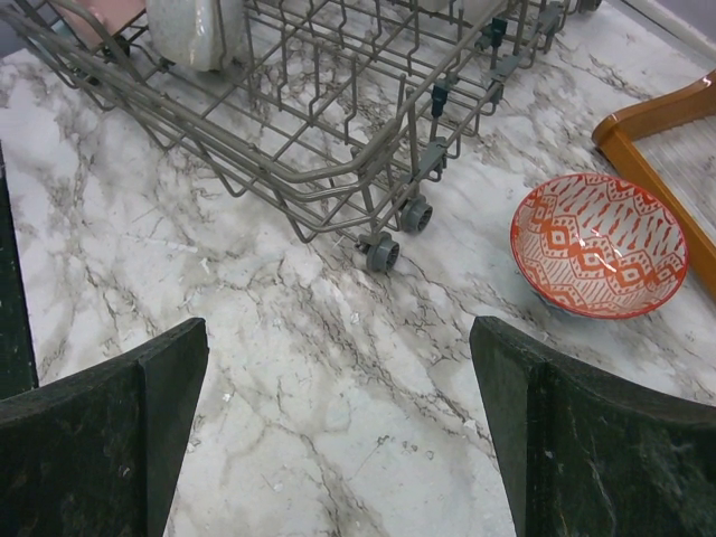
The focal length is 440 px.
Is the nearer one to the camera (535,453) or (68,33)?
(535,453)

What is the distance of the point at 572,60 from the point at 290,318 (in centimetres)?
40.0

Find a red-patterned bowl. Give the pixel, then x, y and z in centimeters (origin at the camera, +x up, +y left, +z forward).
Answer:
[599, 246], at (1.9, -19.4, 35.6)

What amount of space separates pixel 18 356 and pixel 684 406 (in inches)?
19.72

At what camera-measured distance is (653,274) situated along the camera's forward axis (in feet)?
1.04

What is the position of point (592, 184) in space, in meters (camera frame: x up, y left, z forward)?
(0.067, -0.180, 0.338)

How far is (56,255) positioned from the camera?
45.0 cm

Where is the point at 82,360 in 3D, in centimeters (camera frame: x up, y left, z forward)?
(-8.1, 25.1, 39.3)

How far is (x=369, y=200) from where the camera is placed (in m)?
0.29

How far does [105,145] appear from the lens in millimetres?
511

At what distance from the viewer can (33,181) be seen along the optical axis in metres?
0.50

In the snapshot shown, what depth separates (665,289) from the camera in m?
0.29

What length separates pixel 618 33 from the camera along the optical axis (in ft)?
1.56

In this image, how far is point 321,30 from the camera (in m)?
0.54

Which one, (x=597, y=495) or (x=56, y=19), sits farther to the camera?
(x=56, y=19)

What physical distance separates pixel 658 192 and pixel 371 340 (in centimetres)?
26.2

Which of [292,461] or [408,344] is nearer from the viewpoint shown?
[292,461]

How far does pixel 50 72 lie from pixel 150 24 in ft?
0.81
